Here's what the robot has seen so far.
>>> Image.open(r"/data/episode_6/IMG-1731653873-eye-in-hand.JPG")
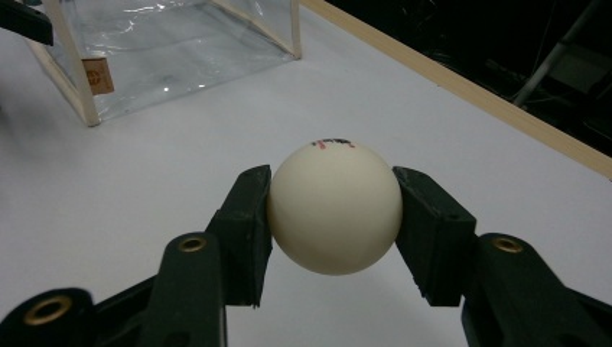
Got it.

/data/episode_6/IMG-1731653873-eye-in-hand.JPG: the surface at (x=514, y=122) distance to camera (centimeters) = 39.9
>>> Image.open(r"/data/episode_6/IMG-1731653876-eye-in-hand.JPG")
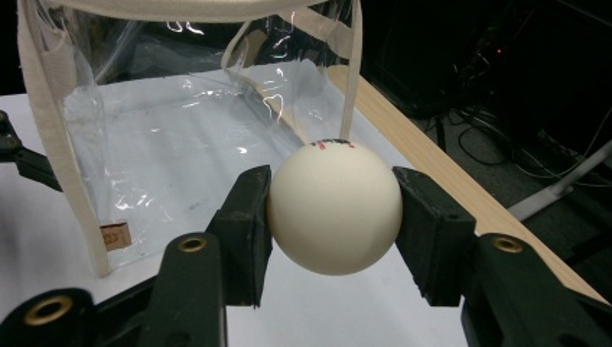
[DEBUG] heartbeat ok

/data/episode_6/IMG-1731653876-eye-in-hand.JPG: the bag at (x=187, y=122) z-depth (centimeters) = 39.4
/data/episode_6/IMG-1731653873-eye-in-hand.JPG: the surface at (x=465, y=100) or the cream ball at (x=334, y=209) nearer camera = cream ball at (x=334, y=209)
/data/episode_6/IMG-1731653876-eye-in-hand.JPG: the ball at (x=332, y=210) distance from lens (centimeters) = 7.9
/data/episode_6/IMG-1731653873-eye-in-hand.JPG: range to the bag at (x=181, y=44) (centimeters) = 38.9
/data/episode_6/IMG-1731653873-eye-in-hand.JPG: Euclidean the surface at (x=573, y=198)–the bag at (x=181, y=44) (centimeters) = 45.4
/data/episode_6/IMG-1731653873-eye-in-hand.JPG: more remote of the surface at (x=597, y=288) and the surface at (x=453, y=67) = surface at (x=453, y=67)
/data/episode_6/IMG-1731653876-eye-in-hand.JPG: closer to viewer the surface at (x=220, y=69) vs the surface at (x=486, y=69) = surface at (x=220, y=69)
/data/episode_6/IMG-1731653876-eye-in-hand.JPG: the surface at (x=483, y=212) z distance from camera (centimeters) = 40.8
